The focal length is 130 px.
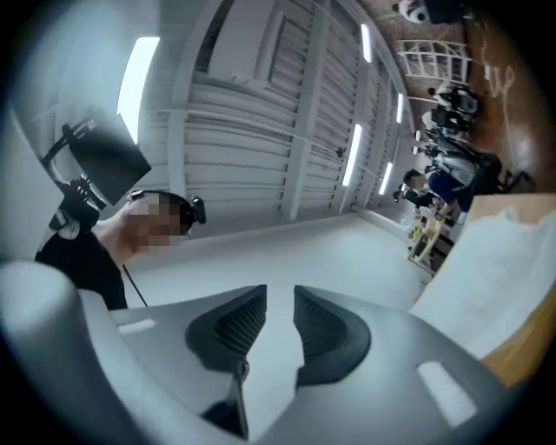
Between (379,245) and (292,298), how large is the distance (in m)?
2.304

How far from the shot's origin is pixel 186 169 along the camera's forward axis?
1312 mm

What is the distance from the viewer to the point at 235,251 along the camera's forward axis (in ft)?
4.993

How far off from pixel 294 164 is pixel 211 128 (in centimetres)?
127.7

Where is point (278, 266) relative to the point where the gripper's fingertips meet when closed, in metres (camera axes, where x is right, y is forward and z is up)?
(-0.013, 1.337, -0.456)

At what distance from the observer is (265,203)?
2211mm

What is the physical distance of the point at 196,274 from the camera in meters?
1.122

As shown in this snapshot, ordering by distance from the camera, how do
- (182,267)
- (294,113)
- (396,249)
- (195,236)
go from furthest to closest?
(396,249)
(294,113)
(195,236)
(182,267)

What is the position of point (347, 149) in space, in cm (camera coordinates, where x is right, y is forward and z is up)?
(162.9, 274.2, 177.5)

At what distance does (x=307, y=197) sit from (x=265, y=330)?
2.455m

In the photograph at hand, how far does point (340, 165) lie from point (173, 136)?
128.96 inches

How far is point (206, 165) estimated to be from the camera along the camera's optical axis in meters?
1.432

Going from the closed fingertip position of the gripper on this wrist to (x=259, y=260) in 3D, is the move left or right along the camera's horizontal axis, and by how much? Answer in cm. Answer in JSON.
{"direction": "left", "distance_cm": 23.6}

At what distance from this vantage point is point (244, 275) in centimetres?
125.0

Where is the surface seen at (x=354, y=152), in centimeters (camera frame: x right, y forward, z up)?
(133.4, 201.8, 125.4)

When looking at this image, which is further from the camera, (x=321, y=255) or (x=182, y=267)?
(x=321, y=255)

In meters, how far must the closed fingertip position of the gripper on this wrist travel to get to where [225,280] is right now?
1.271

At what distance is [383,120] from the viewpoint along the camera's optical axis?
2.822 meters

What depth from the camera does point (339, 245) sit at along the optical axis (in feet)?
6.793

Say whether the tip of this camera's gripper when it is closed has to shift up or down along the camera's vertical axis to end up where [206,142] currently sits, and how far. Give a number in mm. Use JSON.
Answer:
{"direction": "up", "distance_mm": 1001}

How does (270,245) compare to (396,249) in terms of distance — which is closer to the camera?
(270,245)

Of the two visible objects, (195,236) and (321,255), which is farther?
(321,255)

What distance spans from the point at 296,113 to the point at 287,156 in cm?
72.8

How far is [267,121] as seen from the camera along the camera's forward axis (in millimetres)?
1570

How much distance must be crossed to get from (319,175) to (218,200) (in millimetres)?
2050

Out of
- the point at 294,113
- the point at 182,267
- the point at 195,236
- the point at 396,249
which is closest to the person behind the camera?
the point at 182,267

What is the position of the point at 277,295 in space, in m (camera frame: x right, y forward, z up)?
(-0.024, 1.103, -0.680)
